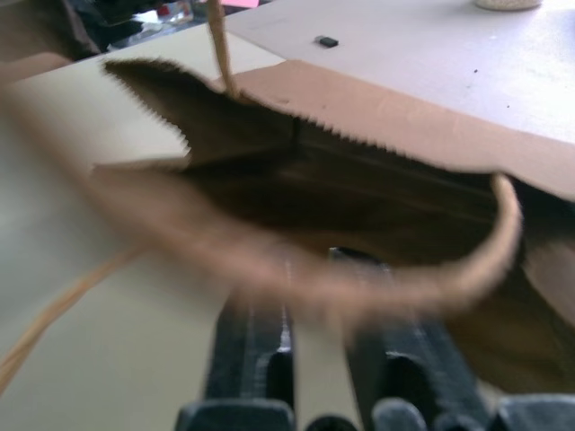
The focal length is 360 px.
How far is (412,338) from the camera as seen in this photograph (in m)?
0.065

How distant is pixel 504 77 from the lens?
1.074ft

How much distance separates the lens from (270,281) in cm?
8.4
